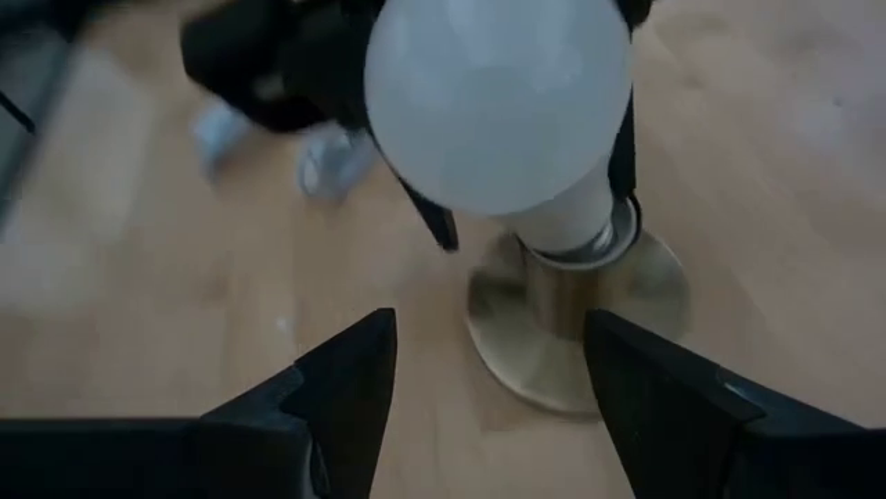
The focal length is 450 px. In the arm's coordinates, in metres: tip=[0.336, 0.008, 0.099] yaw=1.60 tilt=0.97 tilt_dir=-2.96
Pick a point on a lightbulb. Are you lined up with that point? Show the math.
Lightbulb: at (500, 103)
Spot straight below the gripper: (522, 424)
Gap right in the picture ~ 0.010 m, ignoring height (the point only appears left of the landing spot because of the viewpoint)
Gap up in the picture ~ 0.026 m
Picture right, in the arm's axes = (cos(yaw), sin(yaw)) = (cos(1.60), sin(1.60)) = (-0.029, 1.000)
Picture up, in the arm's axes = (-sin(yaw), cos(yaw)) = (-1.000, -0.029)
Move = gap right * picture right + gap up * picture up = 0.010 * (-0.029, 1.000) + 0.026 * (-1.000, -0.029) = (-0.026, 0.009) m
New position = tip + move = (0.336, 0.008) + (-0.026, 0.009) = (0.310, 0.017) m
Distance to move = sqrt((-0.026)**2 + 0.009**2) = 0.028 m
Lined up (within 0.02 m)? 0.028 >= 0.02, so no
